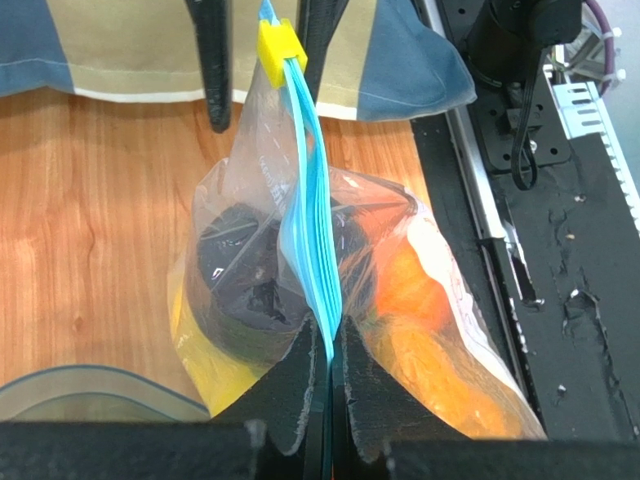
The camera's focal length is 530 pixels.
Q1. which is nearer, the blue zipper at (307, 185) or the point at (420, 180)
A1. blue zipper at (307, 185)

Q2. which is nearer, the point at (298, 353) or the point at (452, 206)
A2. point at (298, 353)

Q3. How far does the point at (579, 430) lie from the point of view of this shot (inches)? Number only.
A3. 13.9

